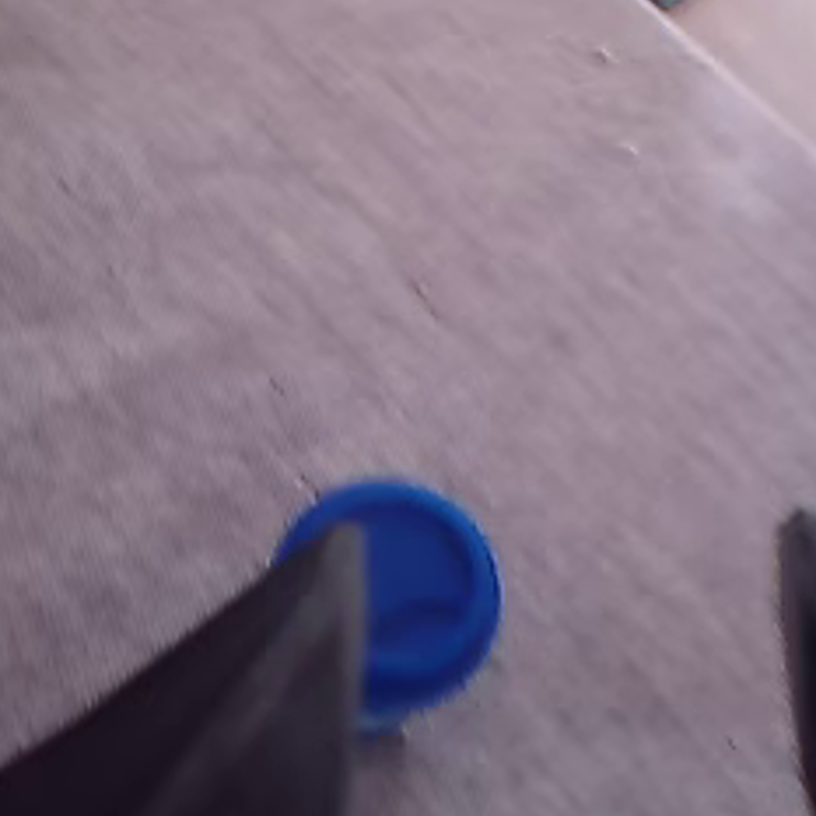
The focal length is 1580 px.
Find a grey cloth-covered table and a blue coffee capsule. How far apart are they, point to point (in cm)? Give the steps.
Grey cloth-covered table: pixel (5, 309), depth ≈ 30.6 cm
Blue coffee capsule: pixel (393, 590), depth ≈ 25.4 cm
Offset in the image plane ≈ 8.9 cm
Depth offset = 30.6 - 25.4 = 5.2 cm
Total distance = √(offset in the image plane² + depth offset²) = √(8.9² + 5.2²) = 10.3 cm
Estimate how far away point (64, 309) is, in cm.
31.1
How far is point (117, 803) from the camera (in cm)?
8.7
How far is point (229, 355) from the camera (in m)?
0.32
